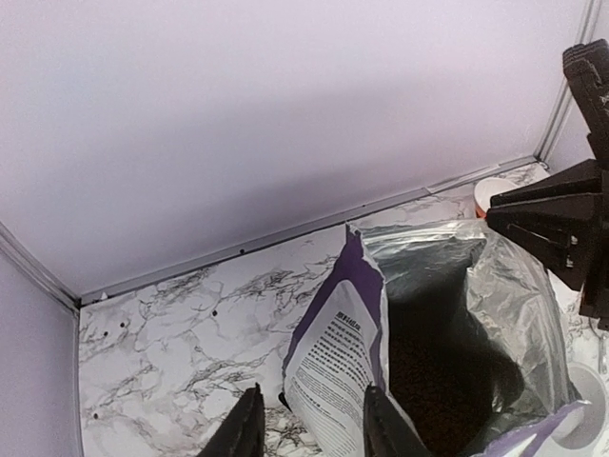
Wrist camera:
depth of pixel column 190, row 399 (mm): 416
far object pixel column 429, row 40 vs pixel column 122, row 96: pixel column 429, row 40
pixel column 152, row 210 camera depth (mm): 482
pixel column 485, row 198 camera distance (mm): 548
